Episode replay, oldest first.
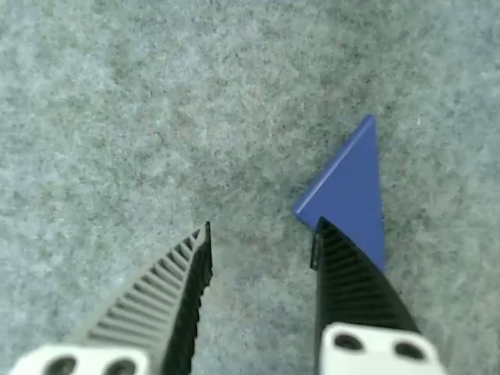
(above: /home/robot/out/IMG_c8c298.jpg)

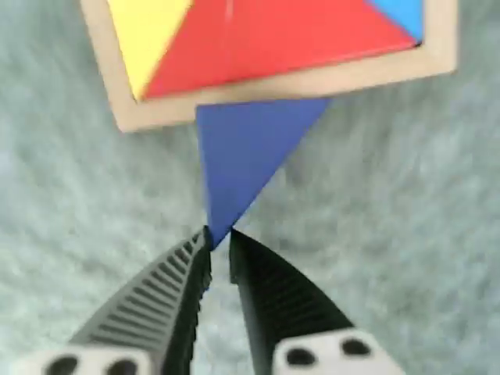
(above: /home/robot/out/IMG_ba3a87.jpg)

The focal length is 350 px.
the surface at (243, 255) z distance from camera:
4.5 in.
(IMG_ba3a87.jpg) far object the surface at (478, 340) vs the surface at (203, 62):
The surface at (478, 340).
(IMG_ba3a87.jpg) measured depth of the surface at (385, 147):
5.4 in.
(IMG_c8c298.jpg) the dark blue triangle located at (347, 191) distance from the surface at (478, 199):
2.5 in.
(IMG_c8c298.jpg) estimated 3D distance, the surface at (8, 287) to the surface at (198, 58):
4.5 in.
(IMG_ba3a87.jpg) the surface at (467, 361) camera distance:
6.4 in.
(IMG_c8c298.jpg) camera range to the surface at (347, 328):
2.8 in.
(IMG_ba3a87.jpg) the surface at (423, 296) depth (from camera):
6.1 in.
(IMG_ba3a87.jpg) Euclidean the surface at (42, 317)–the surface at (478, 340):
8.3 in.
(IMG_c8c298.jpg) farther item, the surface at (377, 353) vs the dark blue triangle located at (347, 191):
The dark blue triangle located at (347, 191).
